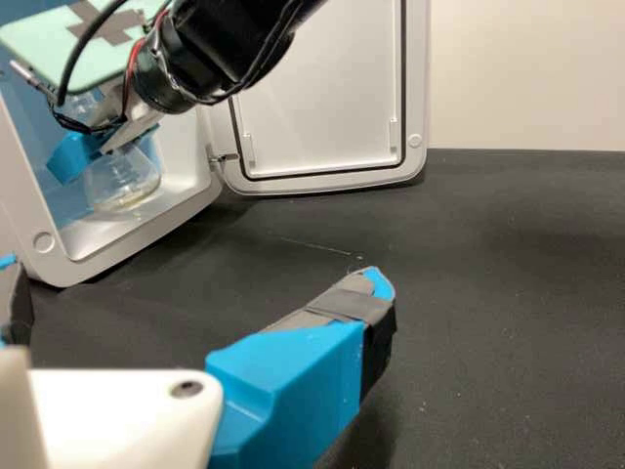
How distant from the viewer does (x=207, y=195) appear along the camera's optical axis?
0.556m

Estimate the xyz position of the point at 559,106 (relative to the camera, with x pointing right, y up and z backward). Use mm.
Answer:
(337, 175, -599)

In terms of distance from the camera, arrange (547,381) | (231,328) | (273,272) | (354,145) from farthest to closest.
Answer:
(354,145) → (273,272) → (231,328) → (547,381)

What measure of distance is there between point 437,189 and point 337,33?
8.60 inches

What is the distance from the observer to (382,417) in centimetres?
25.5

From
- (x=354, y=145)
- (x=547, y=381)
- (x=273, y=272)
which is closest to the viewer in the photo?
(x=547, y=381)

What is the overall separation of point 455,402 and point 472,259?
0.549ft

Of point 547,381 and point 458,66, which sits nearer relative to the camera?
point 547,381

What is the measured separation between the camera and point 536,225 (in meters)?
0.441

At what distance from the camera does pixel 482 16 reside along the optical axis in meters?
0.591

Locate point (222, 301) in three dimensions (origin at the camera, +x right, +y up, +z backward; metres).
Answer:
(-0.076, -0.056, -0.375)

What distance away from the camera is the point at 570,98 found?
59.0 cm

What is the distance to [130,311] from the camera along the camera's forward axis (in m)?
0.375

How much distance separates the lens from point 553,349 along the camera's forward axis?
29.0 cm

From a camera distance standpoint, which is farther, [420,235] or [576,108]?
[576,108]

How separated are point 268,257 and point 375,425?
220mm

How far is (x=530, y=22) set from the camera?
57.4 centimetres

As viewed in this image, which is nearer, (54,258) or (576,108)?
(54,258)

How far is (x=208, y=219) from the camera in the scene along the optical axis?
0.536 metres

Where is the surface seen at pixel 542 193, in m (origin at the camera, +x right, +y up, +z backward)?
(0.265, 0.048, -0.505)

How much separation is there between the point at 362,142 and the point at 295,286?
0.783 ft

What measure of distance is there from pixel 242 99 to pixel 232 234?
0.165 meters

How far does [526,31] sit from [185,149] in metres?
0.470
